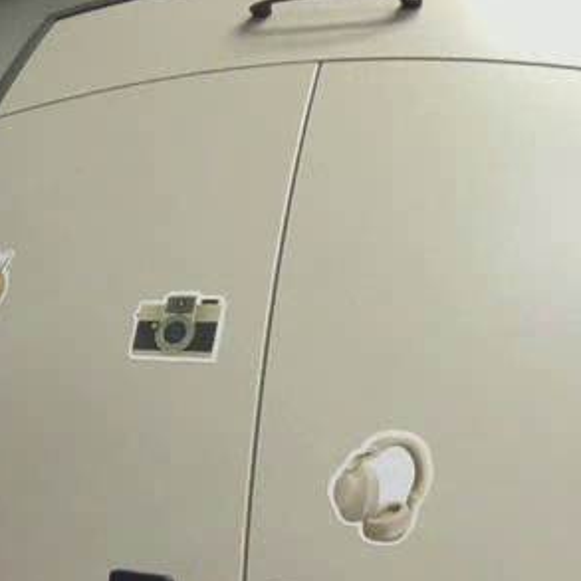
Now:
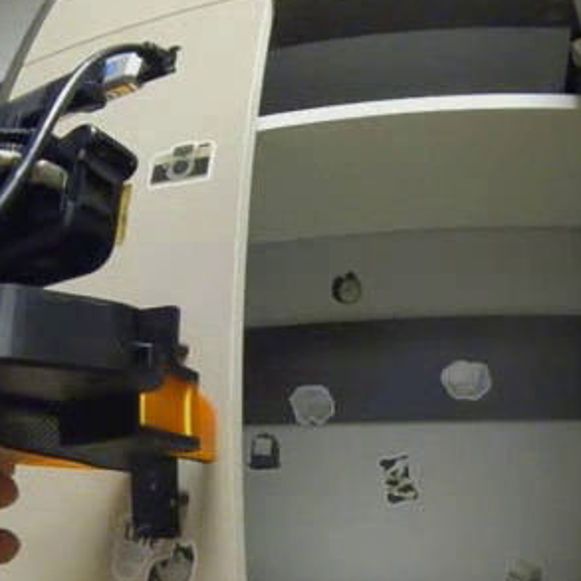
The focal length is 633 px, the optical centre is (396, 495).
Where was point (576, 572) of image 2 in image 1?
out of view
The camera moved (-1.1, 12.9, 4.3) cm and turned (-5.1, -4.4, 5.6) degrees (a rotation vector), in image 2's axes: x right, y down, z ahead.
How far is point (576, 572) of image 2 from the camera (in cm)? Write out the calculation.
Same point in image 1: out of view, so can't triangulate
Estimated depth ≈ 60.4 cm
